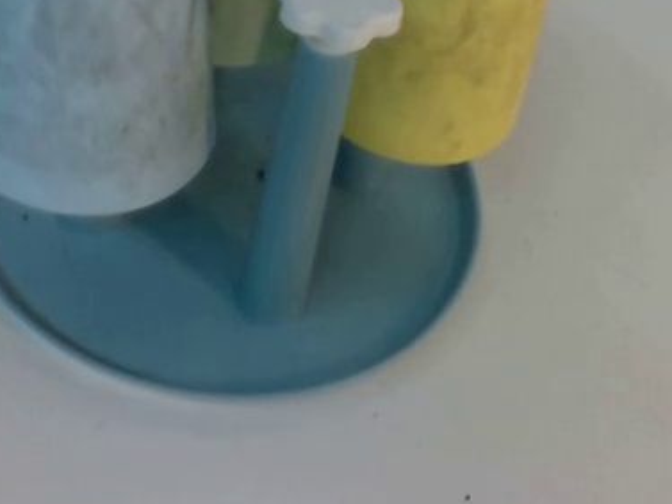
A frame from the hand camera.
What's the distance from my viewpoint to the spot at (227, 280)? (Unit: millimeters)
Estimated at 383mm.
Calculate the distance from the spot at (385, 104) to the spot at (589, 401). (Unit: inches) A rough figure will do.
I get 5in.
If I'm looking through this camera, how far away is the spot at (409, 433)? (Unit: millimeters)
Close to 362mm.
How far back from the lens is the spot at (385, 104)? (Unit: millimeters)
Somewhere near 338mm.
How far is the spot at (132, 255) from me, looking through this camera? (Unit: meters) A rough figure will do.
0.38m from the camera.
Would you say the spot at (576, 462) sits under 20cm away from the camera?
no
